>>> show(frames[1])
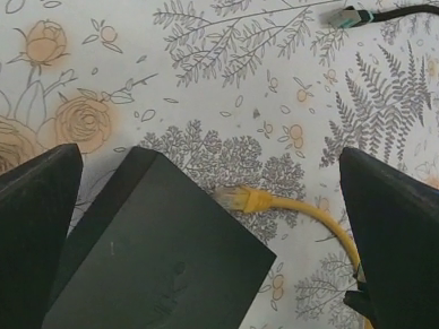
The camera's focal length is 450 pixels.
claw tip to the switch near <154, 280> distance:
8.1cm
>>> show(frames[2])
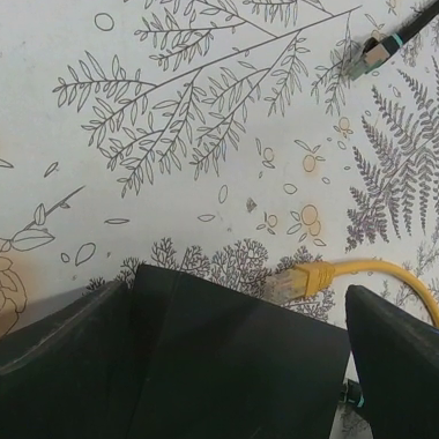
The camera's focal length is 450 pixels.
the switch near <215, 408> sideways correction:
left: 0.7cm
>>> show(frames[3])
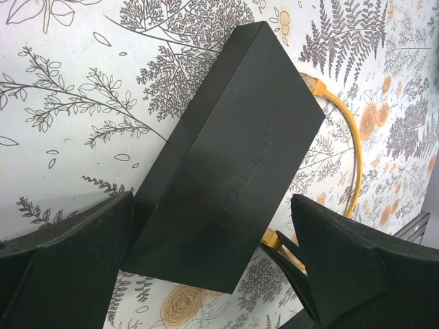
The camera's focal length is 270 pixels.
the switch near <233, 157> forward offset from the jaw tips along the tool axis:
2.6cm
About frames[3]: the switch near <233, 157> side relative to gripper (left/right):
right
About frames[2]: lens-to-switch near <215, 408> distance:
15.2cm
